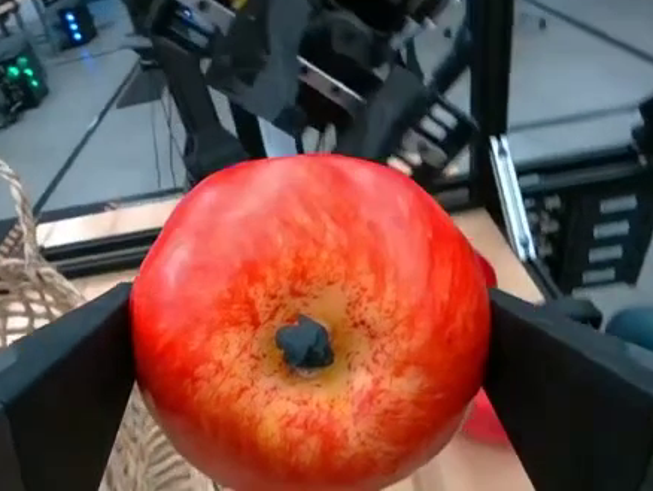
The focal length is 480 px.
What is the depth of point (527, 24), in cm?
372.9
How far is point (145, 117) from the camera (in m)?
3.845
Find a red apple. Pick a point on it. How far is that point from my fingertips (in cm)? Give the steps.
Where the fingertips would meet: at (308, 311), depth ~ 11.0 cm
Red apple: at (310, 297), depth ~ 8.3 cm
Forward = object depth - fingertip depth = 8.3 - 11.0 = -2.7 cm
Right of the fingertips ~ -0.2 cm
Down from the fingertips ~ -0.7 cm
Distance = sqrt(forward**2 + right**2 + down**2) = sqrt((-2.7)**2 + (-0.2)**2 + (-0.7)**2) = 2.8 cm
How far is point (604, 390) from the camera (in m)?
0.068
